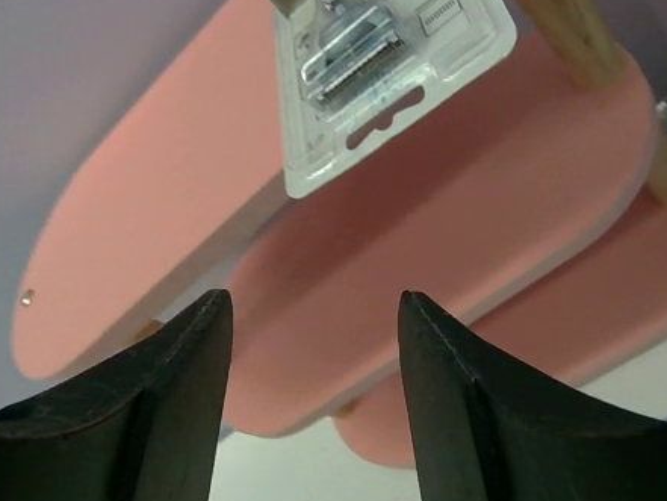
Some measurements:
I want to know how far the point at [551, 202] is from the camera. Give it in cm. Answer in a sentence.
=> In this image, the depth of the point at [551, 202] is roughly 35.2cm.
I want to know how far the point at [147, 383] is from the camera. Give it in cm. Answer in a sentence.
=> In this image, the depth of the point at [147, 383] is roughly 8.7cm.
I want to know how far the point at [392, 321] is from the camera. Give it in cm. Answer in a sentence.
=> In this image, the depth of the point at [392, 321] is roughly 39.9cm.
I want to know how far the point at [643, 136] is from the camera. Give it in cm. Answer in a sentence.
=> In this image, the depth of the point at [643, 136] is roughly 32.9cm.
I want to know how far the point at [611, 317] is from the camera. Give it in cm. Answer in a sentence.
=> In this image, the depth of the point at [611, 317] is roughly 47.2cm.
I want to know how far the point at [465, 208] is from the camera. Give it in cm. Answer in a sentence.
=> In this image, the depth of the point at [465, 208] is roughly 39.5cm.
